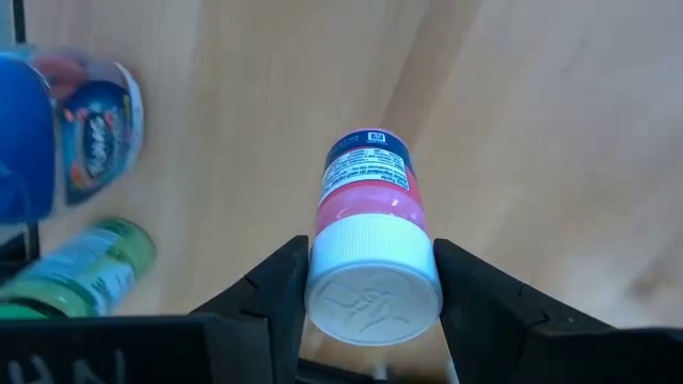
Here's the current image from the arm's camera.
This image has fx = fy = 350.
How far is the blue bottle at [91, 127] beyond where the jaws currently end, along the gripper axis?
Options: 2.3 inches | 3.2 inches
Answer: 2.3 inches
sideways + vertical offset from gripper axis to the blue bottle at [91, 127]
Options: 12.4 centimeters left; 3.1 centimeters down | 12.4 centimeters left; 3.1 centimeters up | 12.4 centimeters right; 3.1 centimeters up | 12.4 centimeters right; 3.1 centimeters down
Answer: 12.4 centimeters left; 3.1 centimeters up
